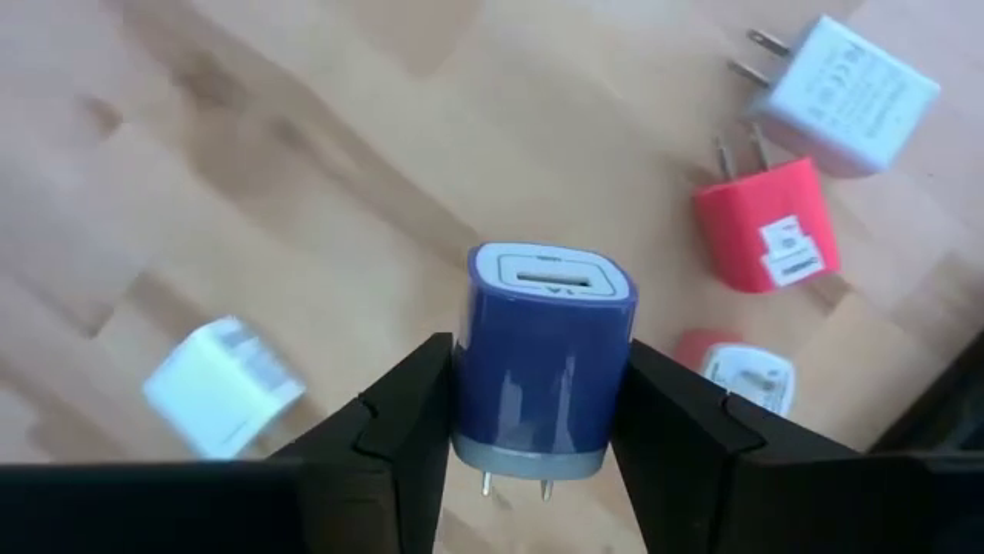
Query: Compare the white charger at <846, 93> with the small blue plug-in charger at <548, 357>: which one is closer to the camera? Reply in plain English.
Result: Of the white charger at <846, 93> and the small blue plug-in charger at <548, 357>, the one in front from the camera's view is the small blue plug-in charger.
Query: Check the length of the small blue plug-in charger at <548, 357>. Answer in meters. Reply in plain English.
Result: In the real world, the longest dimension of the small blue plug-in charger at <548, 357> is about 0.043 meters.
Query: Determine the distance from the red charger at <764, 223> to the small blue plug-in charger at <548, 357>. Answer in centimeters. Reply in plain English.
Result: The small blue plug-in charger at <548, 357> lies at a distance from the red charger at <764, 223> of about 11.9 centimeters.
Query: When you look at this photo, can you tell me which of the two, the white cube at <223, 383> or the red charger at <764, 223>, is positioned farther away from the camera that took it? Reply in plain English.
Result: For the white cube at <223, 383> versus the red charger at <764, 223>, the deeper object is the white cube.
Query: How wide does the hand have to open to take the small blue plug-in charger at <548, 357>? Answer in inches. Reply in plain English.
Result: The real width of the small blue plug-in charger at <548, 357> is roughly 1.1 inches.
